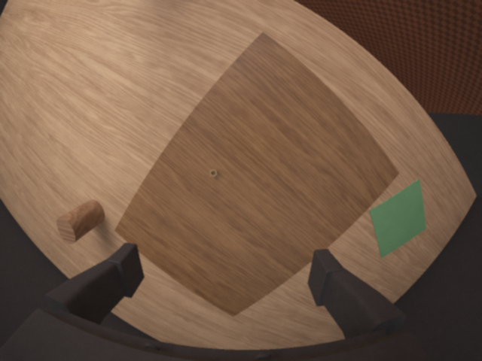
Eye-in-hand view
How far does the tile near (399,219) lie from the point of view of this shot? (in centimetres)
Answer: 28.1 centimetres.
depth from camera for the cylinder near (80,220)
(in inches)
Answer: 10.4 inches.
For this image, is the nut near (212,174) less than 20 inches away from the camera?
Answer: Yep.
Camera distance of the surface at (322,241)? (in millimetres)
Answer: 303 millimetres.
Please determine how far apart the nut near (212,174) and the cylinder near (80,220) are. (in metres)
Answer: 0.229 metres.
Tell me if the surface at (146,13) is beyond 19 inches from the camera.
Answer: Nope.
